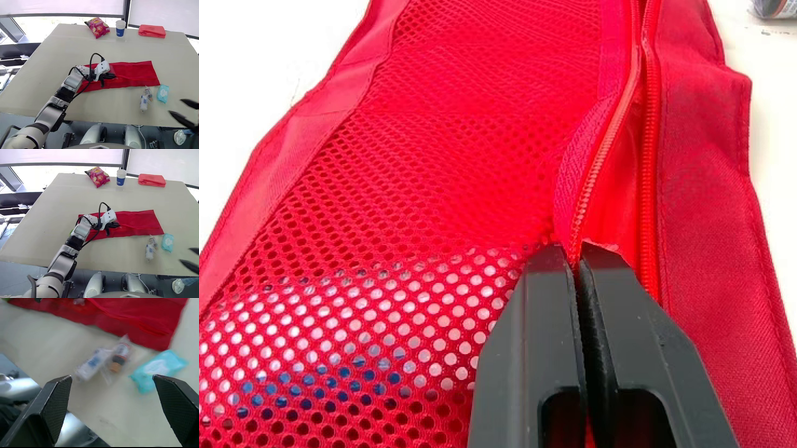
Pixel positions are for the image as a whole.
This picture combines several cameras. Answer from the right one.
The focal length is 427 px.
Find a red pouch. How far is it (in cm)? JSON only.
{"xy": [454, 151], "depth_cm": 13.4}
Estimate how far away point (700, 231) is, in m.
0.128
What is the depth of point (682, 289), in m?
0.118
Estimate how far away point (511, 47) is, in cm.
16.4
